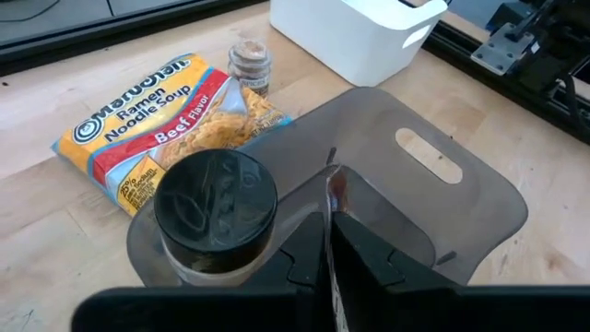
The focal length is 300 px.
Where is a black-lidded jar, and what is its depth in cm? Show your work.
Pixel: (216, 192)
Endpoints: (201, 152), (235, 274)
Span in pixels = sqrt((235 - 201)^2 + (274 - 152)^2) = 127 px
True span ≈ 4.8 cm
Depth = focal length * true span / span in pixels = 300 * 4.8 / 127 = 11.3 cm
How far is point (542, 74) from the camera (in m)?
0.386
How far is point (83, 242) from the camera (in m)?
0.196
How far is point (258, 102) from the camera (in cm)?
22.6
